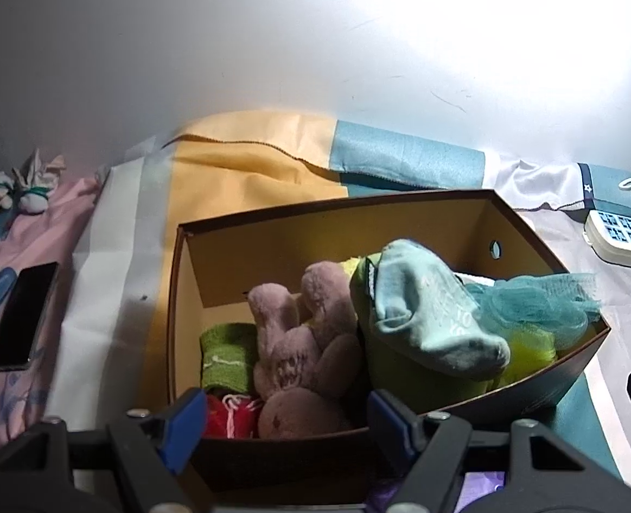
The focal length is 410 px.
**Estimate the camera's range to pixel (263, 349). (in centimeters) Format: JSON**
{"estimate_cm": 32.1}

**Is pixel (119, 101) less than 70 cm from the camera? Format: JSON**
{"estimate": true}

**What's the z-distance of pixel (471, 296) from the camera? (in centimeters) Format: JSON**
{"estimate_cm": 26.6}

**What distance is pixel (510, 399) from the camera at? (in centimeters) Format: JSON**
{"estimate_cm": 23.7}

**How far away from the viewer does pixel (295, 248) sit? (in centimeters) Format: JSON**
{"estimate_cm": 39.7}

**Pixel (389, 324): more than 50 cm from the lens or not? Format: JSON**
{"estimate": false}

